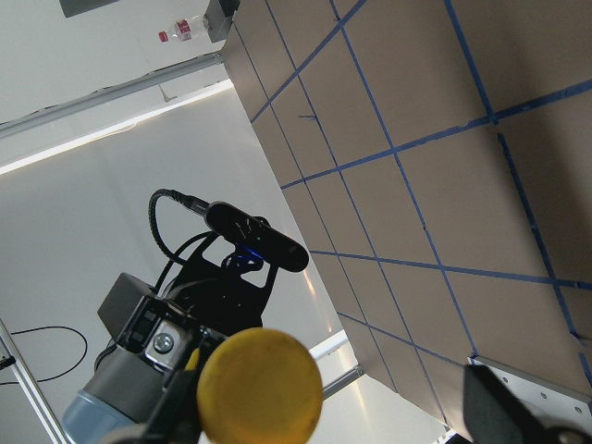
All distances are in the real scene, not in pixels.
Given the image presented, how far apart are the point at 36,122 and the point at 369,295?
3.636 feet

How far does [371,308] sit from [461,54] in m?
0.800

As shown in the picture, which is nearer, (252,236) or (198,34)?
(252,236)

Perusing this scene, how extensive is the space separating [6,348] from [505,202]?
4.303 feet

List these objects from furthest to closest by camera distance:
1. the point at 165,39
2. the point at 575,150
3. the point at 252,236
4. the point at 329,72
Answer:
1. the point at 165,39
2. the point at 329,72
3. the point at 575,150
4. the point at 252,236

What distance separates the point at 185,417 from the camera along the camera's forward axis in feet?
0.403

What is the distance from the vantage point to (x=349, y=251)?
1165mm

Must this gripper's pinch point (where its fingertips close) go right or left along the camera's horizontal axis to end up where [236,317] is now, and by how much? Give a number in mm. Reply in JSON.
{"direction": "left", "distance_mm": 54}

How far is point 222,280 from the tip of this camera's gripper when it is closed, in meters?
0.166

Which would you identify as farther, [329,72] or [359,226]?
[359,226]

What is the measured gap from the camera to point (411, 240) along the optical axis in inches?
33.91

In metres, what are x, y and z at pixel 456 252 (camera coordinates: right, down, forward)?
(0.276, 0.054, 0.748)

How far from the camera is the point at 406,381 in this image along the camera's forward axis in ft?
3.988

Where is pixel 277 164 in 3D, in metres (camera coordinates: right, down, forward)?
(-0.067, -0.185, 1.376)

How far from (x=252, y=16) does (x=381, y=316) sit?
0.841 m

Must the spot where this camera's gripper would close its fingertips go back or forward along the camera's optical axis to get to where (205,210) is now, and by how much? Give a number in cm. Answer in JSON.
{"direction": "forward", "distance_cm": 17.6}

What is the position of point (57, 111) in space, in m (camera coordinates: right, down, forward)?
(-0.729, -0.336, 1.303)

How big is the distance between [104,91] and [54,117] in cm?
17.1

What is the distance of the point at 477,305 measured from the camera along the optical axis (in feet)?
2.499

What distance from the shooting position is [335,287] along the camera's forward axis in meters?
1.399

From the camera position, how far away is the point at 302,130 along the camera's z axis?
1097mm

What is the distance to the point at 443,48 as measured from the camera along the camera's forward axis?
1.887 feet

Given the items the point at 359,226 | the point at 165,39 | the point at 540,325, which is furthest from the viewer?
the point at 165,39

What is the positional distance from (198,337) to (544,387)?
675mm

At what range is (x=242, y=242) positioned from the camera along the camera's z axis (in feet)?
1.093

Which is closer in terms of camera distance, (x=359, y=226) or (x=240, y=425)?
(x=240, y=425)

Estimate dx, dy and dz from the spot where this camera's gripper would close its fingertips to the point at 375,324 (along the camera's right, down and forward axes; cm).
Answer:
(20.9, 23.5, 107.3)
